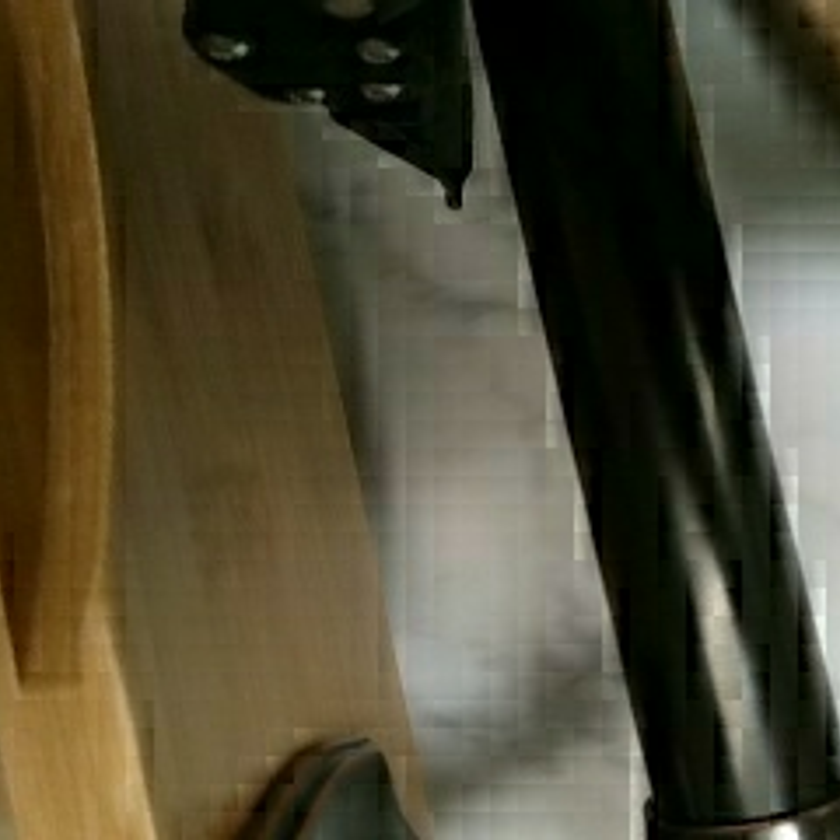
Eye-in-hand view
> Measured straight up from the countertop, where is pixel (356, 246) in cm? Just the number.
0.0
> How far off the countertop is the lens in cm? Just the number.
20.8
